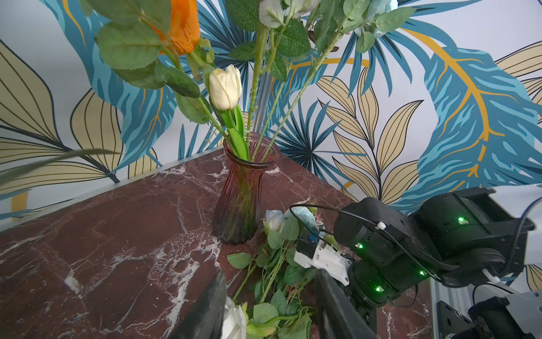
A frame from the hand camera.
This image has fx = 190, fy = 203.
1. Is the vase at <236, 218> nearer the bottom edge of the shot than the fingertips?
No.
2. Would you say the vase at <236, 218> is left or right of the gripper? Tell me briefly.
The answer is left.
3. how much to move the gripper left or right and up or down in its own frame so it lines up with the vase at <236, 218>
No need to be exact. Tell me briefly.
Shift 7 cm left and 16 cm down.
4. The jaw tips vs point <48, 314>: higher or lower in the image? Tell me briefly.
In the image, the jaw tips appear higher than point <48, 314>.
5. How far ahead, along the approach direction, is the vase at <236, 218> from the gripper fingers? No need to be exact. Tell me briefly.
The vase at <236, 218> is 23 cm ahead.
